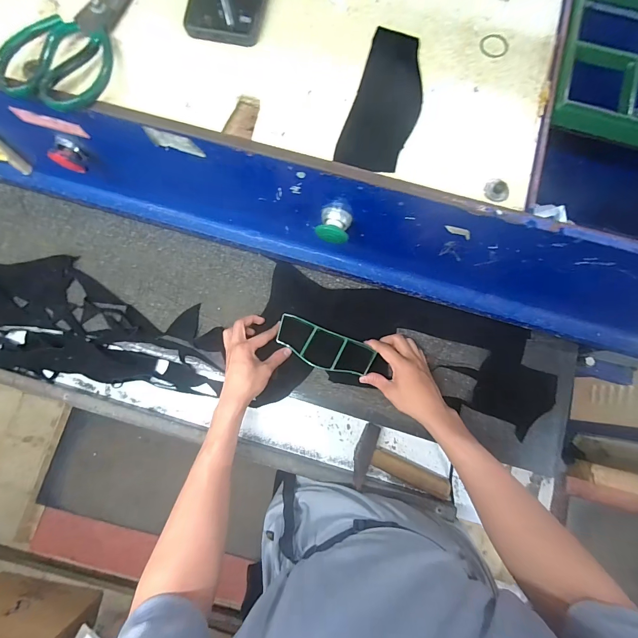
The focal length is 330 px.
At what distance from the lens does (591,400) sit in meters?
1.342

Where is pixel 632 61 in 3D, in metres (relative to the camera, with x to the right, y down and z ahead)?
(0.305, -0.251, 0.321)

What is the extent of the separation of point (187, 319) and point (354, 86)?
0.437 metres

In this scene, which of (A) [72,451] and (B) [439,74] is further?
(A) [72,451]

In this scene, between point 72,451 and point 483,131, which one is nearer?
point 483,131

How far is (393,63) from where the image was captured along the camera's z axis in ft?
1.103

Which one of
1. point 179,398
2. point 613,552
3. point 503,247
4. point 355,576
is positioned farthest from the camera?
point 613,552

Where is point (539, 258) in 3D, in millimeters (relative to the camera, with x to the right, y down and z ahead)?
(235, -65, 351)

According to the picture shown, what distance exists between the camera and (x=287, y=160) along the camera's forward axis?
0.310 meters

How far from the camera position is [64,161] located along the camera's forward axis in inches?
15.16

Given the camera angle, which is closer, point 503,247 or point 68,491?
point 503,247

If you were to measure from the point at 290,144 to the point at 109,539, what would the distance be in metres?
1.756

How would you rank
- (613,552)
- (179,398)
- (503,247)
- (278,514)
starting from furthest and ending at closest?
(613,552), (179,398), (278,514), (503,247)

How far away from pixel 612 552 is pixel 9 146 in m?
2.260

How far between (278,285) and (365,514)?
0.384m

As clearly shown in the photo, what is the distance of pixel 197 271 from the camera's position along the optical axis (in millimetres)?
603

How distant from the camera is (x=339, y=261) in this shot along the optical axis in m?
0.496

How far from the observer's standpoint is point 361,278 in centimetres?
50.1

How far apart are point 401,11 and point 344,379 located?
1.583 feet

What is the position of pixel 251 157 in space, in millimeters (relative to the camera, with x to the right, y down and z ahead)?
(-64, -154, 315)

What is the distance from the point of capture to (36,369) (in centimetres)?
57.7

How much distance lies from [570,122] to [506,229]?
0.270 m

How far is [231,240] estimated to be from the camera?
506mm
